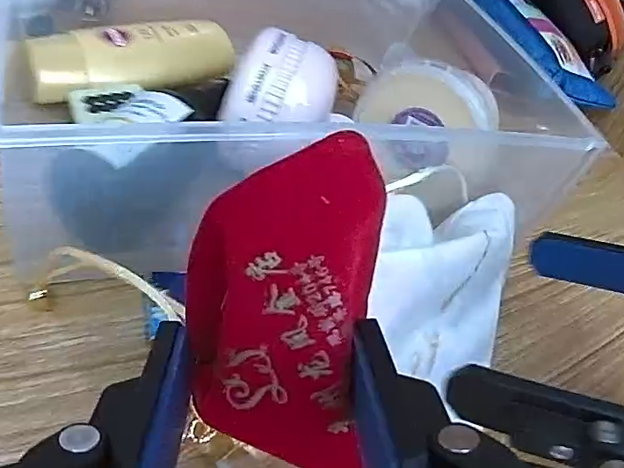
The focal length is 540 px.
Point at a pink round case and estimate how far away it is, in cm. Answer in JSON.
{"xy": [281, 76], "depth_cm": 19.7}
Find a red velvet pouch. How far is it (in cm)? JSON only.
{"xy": [286, 301], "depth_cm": 10.8}
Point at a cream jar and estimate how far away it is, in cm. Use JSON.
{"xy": [426, 103], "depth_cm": 22.9}
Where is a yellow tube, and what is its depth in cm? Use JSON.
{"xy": [132, 59], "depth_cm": 23.7}
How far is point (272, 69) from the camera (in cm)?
19.7
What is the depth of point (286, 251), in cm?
11.0
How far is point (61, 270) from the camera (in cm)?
17.3
